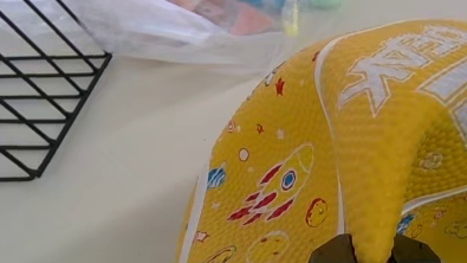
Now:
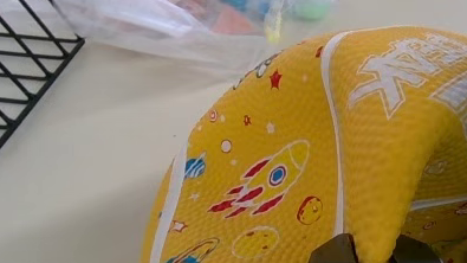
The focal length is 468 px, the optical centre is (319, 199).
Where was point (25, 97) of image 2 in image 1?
[63, 116]
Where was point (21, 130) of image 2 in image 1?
[63, 149]
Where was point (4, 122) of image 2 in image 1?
[46, 143]
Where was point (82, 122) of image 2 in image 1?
[116, 135]
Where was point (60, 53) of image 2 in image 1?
[91, 70]
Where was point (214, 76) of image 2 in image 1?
[237, 76]
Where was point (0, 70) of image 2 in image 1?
[37, 93]
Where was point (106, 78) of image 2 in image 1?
[135, 90]
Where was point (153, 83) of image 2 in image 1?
[179, 90]
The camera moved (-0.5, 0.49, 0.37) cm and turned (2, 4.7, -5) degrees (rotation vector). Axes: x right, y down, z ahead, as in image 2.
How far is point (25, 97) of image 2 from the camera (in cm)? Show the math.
In image 1: (63, 116)
Lens distortion: small
With the camera's turn undone = (63, 116) rotated by (-2, -4.7, 5) degrees = (21, 104)
Parallax in y = 104 − 97 = 7 px, too small to triangulate
Depth ≈ 31.8 cm
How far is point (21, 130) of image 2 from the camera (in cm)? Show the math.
In image 1: (63, 149)
Lens distortion: small
With the camera's turn undone = (63, 149) rotated by (-2, -4.7, 5) degrees = (17, 139)
Parallax in y = 139 − 130 = 9 px, too small to triangulate
Depth ≈ 29.3 cm
